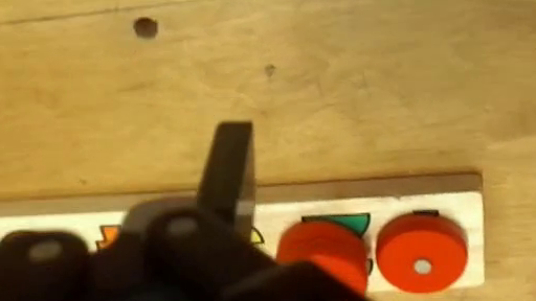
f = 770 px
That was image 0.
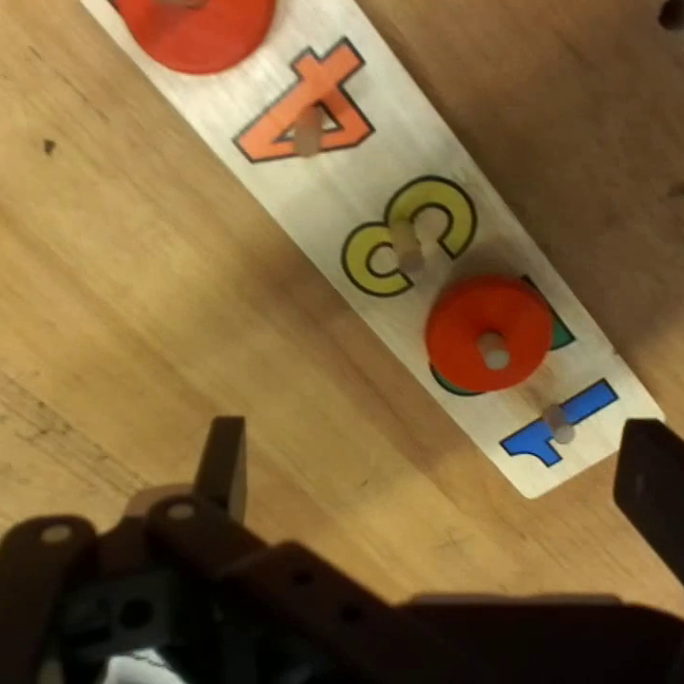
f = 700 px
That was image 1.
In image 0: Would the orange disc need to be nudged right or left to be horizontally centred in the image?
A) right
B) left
B
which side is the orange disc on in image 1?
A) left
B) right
B
